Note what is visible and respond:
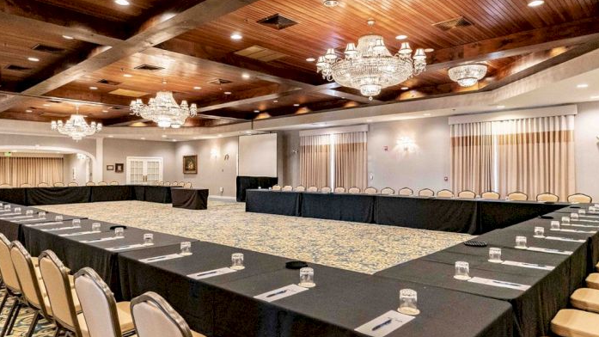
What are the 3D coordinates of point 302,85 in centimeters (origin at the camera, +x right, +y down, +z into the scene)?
(7, -174, 831)

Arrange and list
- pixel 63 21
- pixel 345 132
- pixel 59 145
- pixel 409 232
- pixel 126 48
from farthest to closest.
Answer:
pixel 59 145, pixel 345 132, pixel 409 232, pixel 126 48, pixel 63 21

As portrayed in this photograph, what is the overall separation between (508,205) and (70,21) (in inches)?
309

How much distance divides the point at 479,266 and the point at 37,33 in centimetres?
621

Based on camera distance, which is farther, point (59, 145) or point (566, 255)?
point (59, 145)

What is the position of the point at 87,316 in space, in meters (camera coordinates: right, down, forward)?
(-1.16, 0.81, 2.15)

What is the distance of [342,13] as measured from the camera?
16.3 ft

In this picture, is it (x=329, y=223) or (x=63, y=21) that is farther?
(x=329, y=223)

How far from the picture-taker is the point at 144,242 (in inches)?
140

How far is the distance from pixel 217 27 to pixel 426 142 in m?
8.70

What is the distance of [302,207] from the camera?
11.2m

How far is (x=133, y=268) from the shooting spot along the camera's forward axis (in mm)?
2910

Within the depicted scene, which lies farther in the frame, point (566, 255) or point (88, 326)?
point (566, 255)

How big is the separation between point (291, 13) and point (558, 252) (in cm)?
381

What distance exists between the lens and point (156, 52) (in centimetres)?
587

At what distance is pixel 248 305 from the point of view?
6.69 feet

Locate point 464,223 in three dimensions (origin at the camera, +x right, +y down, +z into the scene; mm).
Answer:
(3414, 1130, 8300)

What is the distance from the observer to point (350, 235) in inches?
322

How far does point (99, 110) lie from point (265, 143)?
617 centimetres

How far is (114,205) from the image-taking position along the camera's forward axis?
14.8 m

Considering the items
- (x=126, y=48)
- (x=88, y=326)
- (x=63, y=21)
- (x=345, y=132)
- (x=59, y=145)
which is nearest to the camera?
(x=88, y=326)

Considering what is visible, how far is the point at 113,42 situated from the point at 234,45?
1776mm

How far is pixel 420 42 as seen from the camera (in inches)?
247
